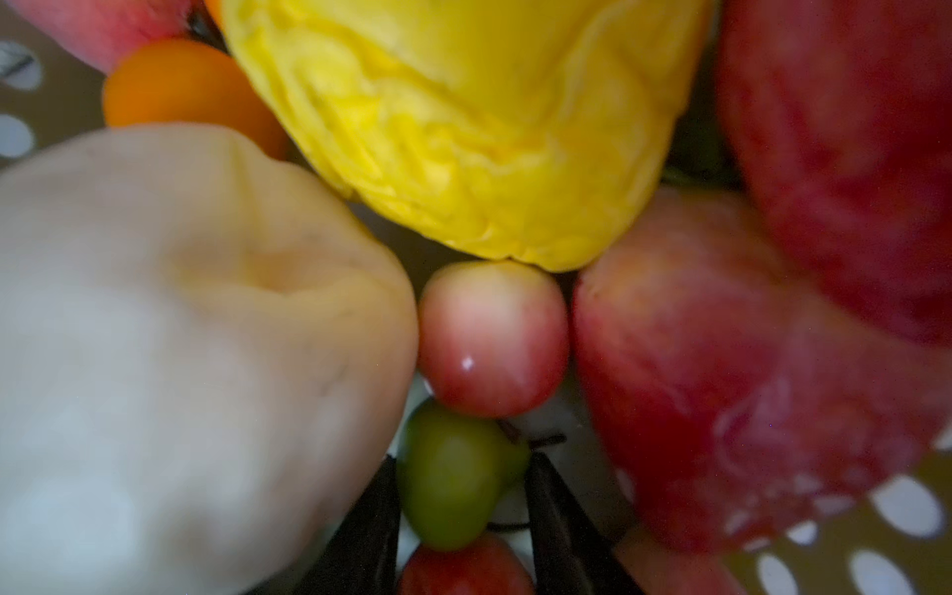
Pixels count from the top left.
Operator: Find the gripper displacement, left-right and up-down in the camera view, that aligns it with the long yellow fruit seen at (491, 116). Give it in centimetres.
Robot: right by 0.5 centimeters / up by 8.6 centimeters
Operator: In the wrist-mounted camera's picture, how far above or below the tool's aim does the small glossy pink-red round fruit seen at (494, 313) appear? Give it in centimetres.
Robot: up by 5.5 centimeters
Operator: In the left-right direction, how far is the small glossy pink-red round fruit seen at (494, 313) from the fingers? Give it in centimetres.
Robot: right by 0.7 centimeters
